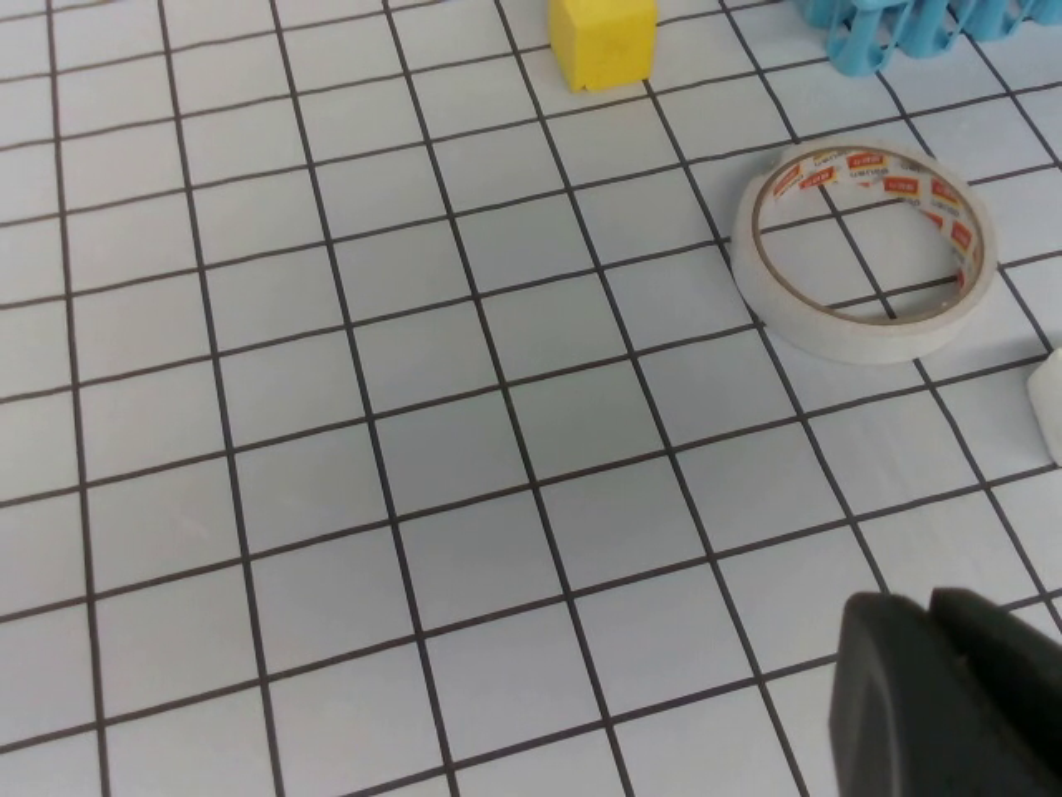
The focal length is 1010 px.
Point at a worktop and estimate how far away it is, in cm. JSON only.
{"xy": [332, 417], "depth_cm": 37.3}
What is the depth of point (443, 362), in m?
0.385
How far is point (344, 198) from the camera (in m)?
0.428
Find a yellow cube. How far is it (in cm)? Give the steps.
Location: (601, 39)
Edges: (551, 46), (654, 46)
Span in pixels = 654 - 551 = 103 px
True span ≈ 4.7 cm
Depth = focal length · true span / span in pixels = 1010 · 4.7 / 103 = 46.1 cm
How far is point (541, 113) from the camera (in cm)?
45.4
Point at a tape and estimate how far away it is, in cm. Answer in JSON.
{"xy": [865, 248], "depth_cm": 41.2}
